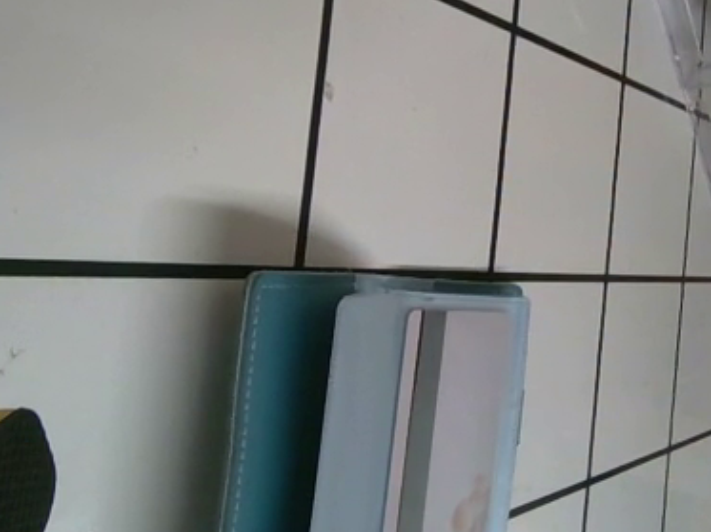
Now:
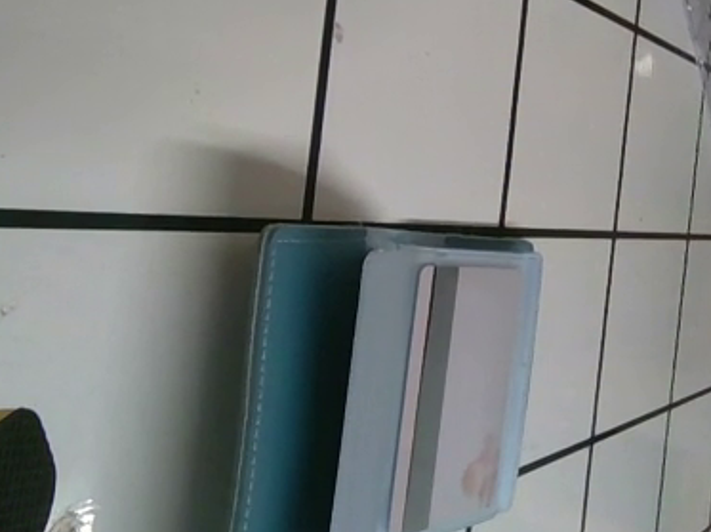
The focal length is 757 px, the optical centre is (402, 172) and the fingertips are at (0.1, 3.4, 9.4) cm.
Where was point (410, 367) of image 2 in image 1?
[399, 408]
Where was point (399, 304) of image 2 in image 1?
[387, 347]
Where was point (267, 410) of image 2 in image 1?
[252, 447]
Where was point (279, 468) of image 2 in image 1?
[267, 504]
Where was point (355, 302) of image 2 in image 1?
[330, 343]
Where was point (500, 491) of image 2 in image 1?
[491, 530]
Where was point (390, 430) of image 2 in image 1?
[379, 470]
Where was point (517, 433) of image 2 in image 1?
[508, 473]
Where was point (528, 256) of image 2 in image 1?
[517, 300]
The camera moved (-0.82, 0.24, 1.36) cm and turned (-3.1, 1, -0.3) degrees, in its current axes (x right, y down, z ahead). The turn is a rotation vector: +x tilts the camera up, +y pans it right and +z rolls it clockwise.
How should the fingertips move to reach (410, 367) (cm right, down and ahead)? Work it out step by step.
Match in image 1: (399, 408)
Lens distortion: small
With the camera's turn undone = (399, 408) rotated by (3.1, -1, 0.3) degrees = (385, 364)
Shift in x = 385 − 410 = -25 px
Pixels from centre = 385 − 402 = -17 px
Depth = (focal length × move right − pixels from centre × move ahead) / shift = (757 × (-0.82) − (-17) × 1.36) / (-25) = (-620.74 − (-23.12)) / (-25) = -597.62 / (-25) = 23.9 cm
Right of the camera = (x − centre x) × depth / focal length = (410 − 402) × 23.9 / 757 = 0.3 cm
Down from the camera = (y − centre y) × depth / focal length = (367 − 172) × 23.9 / 757 = 6.2 cm
From the fingertips = (right, down, depth) − fingertips = (0.3, 6.2, 23.9) − (0.1, 3.4, 9.4) = (0.2, 2.8, 14.5) cm
Would the fingertips close on that exact spot? no
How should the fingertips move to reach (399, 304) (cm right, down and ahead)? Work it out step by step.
Match in image 1: (387, 347)
Lens distortion: small
With the camera's turn undone = (387, 347) rotated by (3.1, -1, 0.3) degrees = (373, 304)
Shift in x = 373 − 399 = -26 px
Pixels from centre = 373 − 402 = -29 px
Depth = (focal length × move right − pixels from centre × move ahead) / shift = (757 × (-0.82) − (-29) × 1.36) / (-26) = (-620.74 − (-39.44)) / (-26) = -581.3 / (-26) = 22.4 cm
Right of the camera = (x − centre x) × depth / focal length = (399 − 402) × 22.4 / 757 = -0.1 cm
Down from the camera = (y − centre y) × depth / focal length = (304 − 172) × 22.4 / 757 = 3.9 cm
From the fingertips = (right, down, depth) − fingertips = (-0.1, 3.9, 22.4) − (0.1, 3.4, 9.4) = (-0.2, 0.5, 13.0) cm
Would the fingertips close on that exact spot? no
